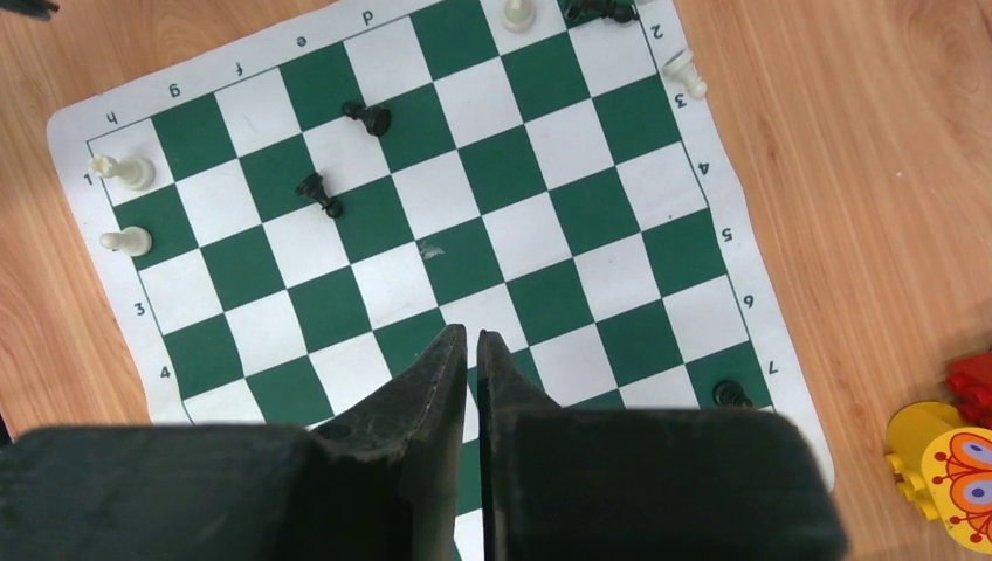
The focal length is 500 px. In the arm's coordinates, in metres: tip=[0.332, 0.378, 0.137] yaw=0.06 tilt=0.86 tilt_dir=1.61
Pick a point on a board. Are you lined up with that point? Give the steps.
Board: at (542, 224)
Going straight down, the gripper lands at: (479, 309)
Error right in the picture ≈ 0.033 m
Error up in the picture ≈ 0.043 m
Picture right, in the arm's axes = (cos(yaw), sin(yaw)) = (cos(0.06), sin(0.06)) = (0.998, 0.060)
Picture up, in the arm's axes = (-sin(yaw), cos(yaw)) = (-0.060, 0.998)
Move = error right × picture right + error up × picture up = 0.033 × (0.998, 0.060) + 0.043 × (-0.060, 0.998) = (0.030, 0.045) m
Target = tip + move = (0.332, 0.378) + (0.030, 0.045) = (0.362, 0.423) m
Length of the move = √(0.030² + 0.045²) = 0.054 m
Lined up (within 0.02 m)? 0.054 ≥ 0.02, so no
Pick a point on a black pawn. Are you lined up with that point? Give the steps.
Black pawn: at (373, 116)
Going straight down, the gripper lands at: (479, 309)
Error right in the picture ≈ -0.052 m
Error up in the picture ≈ 0.098 m
Picture right, in the arm's axes = (cos(yaw), sin(yaw)) = (cos(0.06), sin(0.06)) = (0.998, 0.060)
Picture up, in the arm's axes = (-sin(yaw), cos(yaw)) = (-0.060, 0.998)
Move = error right × picture right + error up × picture up = -0.052 × (0.998, 0.060) + 0.098 × (-0.060, 0.998) = (-0.058, 0.095) m
Target = tip + move = (0.332, 0.378) + (-0.058, 0.095) = (0.274, 0.473) m
Length of the move = √((-0.058)² + 0.095²) = 0.111 m
Lined up (within 0.02 m)? 0.111 ≥ 0.02, so no
